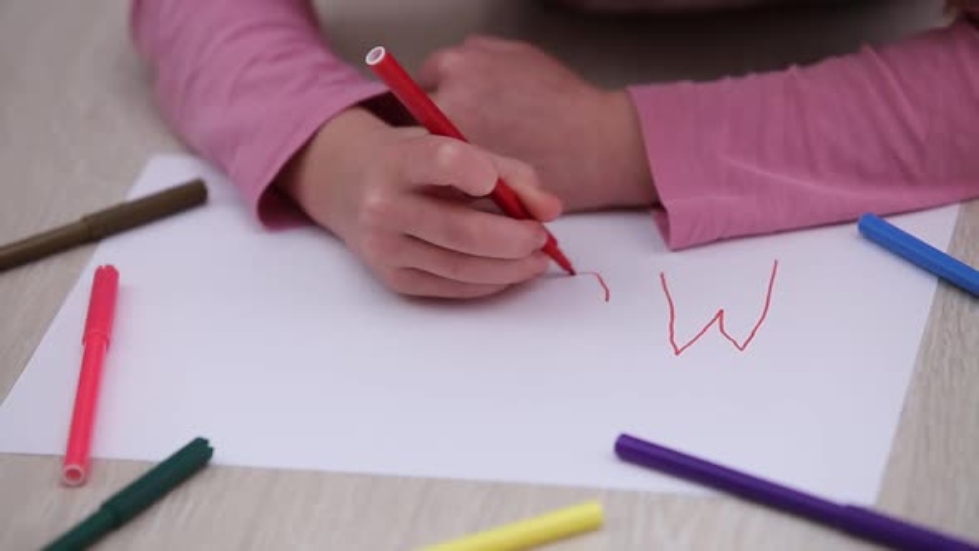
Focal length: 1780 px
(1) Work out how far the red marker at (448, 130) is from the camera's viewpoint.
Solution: About 63.9 cm
